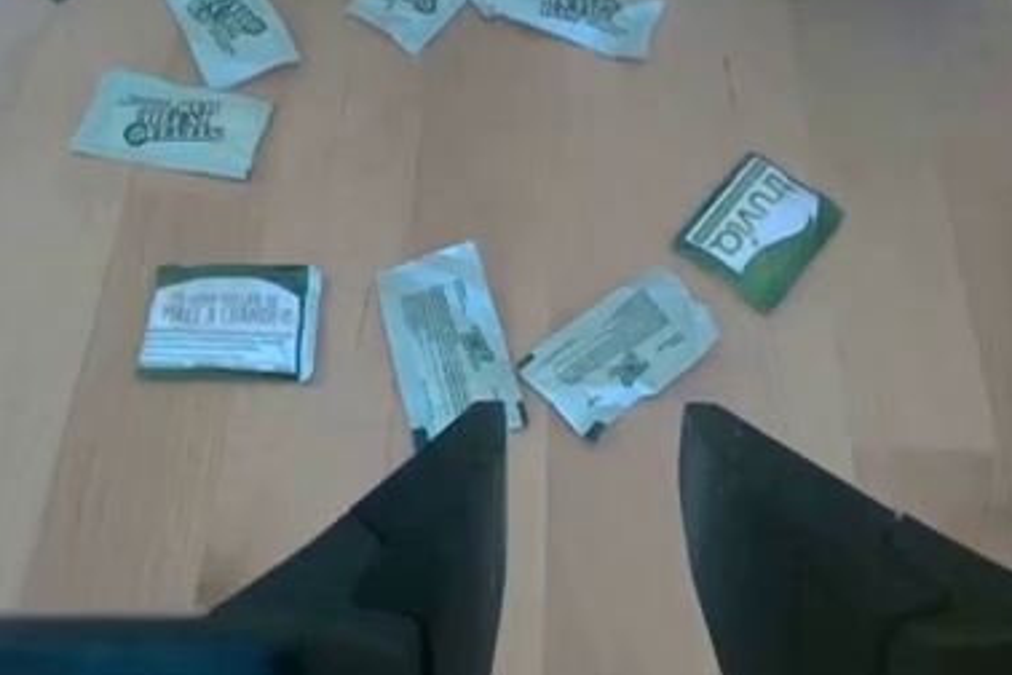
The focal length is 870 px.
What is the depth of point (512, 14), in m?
0.331
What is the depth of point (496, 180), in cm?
30.0
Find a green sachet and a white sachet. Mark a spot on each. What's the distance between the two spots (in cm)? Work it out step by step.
Green sachet: pixel (756, 237), depth ≈ 29.3 cm
White sachet: pixel (231, 25), depth ≈ 32.1 cm
Offset in the image plane ≈ 20.3 cm
Depth offset = 32.1 - 29.3 = 2.8 cm
Total distance = √(offset in the image plane² + depth offset²) = √(20.3² + 2.8²) = 20.5 cm
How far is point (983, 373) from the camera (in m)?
0.279
